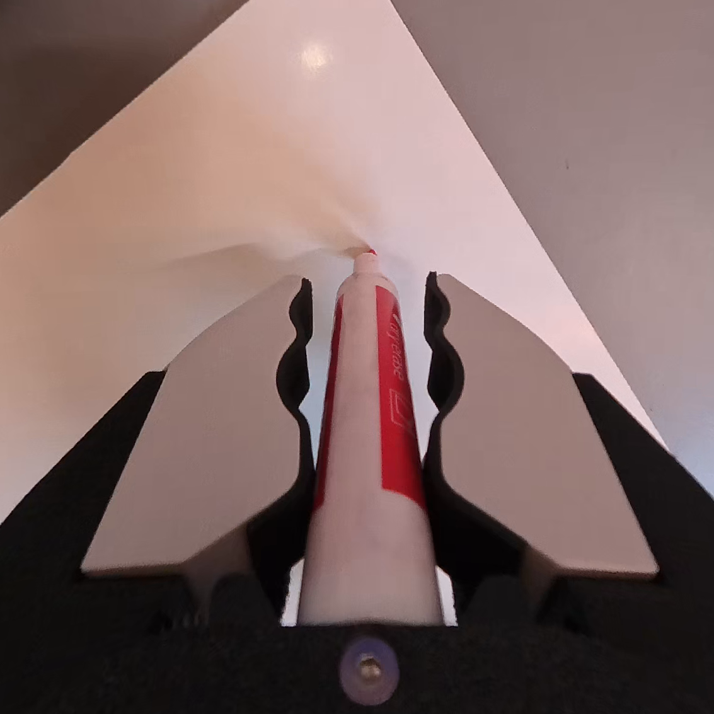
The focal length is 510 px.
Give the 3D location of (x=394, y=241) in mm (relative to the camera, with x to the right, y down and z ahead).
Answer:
(13, -39, 162)

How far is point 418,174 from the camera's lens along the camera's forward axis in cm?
15.5

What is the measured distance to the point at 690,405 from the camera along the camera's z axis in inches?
6.65

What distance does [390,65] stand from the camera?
5.72 inches

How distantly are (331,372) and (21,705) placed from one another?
0.07 m

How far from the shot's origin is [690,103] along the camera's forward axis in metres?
0.14

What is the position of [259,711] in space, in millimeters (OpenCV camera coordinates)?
(-9, 32, 50)

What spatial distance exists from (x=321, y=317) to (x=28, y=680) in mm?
128

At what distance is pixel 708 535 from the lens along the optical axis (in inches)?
2.63

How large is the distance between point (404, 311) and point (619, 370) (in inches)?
2.92

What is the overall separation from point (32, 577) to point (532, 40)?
0.547 ft

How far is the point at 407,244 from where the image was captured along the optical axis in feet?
0.53

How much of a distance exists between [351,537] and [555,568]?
0.085ft

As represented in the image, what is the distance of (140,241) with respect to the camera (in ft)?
0.56

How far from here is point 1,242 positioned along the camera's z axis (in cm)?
17.7

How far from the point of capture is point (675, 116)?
14.1 cm

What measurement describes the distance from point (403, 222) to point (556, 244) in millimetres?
49

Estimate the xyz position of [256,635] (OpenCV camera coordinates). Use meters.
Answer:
(-0.010, 0.028, 0.055)
